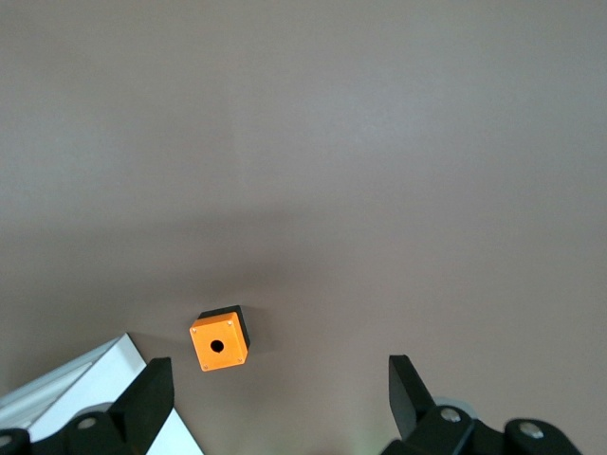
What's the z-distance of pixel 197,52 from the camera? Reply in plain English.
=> Roughly 0.561 m.
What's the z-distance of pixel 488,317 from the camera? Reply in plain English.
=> Roughly 0.629 m.
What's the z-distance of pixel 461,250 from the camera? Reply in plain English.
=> Roughly 0.609 m.
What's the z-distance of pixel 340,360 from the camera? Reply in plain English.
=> Roughly 0.652 m.
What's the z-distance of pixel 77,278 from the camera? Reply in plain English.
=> Roughly 0.636 m.
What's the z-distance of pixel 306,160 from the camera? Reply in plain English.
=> Roughly 0.588 m.
